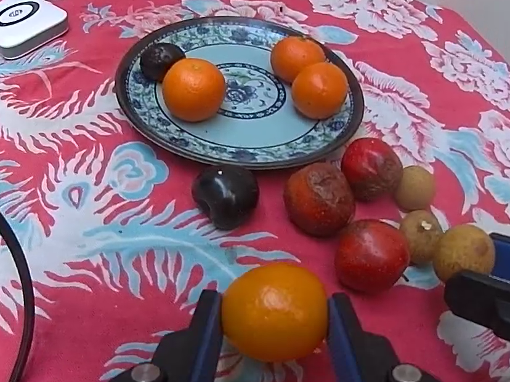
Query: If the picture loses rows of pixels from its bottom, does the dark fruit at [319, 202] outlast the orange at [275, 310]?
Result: yes
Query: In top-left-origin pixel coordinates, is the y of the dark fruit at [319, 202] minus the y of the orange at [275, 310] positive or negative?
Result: negative
